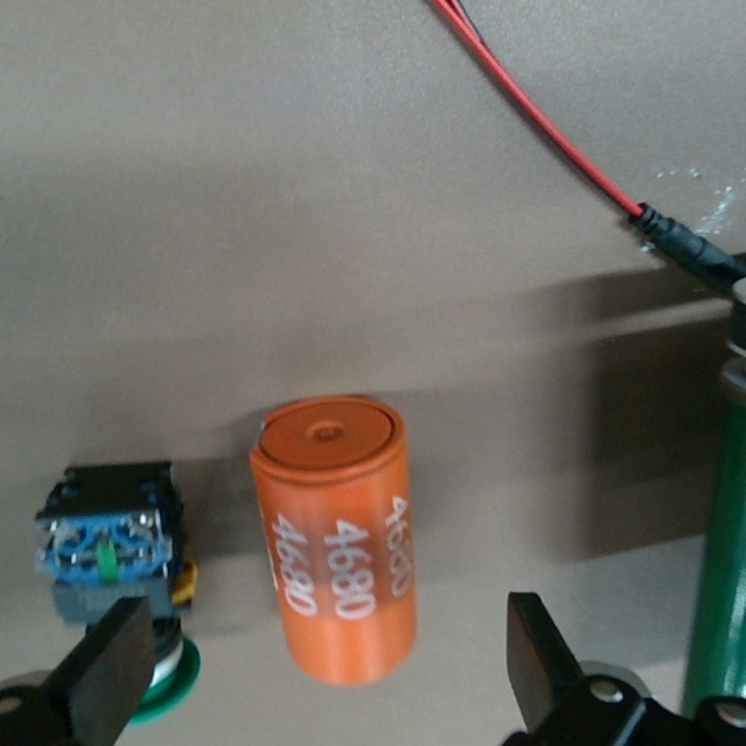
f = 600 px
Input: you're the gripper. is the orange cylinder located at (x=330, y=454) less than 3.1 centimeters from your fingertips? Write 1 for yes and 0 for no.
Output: 0
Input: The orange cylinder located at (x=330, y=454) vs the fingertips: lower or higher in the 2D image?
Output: higher
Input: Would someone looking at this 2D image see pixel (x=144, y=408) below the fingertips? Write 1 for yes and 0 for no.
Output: 0
